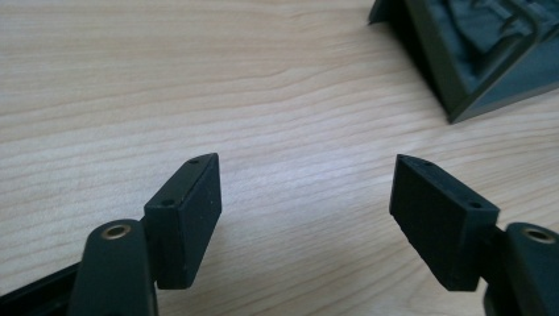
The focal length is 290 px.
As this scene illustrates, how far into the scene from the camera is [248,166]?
136 mm

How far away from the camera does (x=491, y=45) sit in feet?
0.50

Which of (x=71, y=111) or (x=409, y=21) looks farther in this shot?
(x=409, y=21)

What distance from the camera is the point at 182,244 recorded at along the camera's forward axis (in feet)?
0.22

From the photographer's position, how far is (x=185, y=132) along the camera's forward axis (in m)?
0.14

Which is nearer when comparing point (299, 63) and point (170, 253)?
point (170, 253)

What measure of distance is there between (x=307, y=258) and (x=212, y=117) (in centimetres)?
8.2

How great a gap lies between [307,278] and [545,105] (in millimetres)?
199

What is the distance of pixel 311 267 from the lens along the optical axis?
119 millimetres

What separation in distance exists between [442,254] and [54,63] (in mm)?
186

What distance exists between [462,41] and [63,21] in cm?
22.2

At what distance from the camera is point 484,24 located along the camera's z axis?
0.15m

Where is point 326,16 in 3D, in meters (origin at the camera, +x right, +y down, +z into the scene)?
(0.033, -0.100, 0.201)

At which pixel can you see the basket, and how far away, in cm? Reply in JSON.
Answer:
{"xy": [462, 59], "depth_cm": 15.6}

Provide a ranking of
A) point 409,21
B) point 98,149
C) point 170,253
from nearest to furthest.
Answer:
point 170,253, point 98,149, point 409,21

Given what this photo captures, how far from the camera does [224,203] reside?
0.13 m

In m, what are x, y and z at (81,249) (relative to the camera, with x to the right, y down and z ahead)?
(-0.075, 0.035, 0.108)

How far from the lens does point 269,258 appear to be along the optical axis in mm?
118
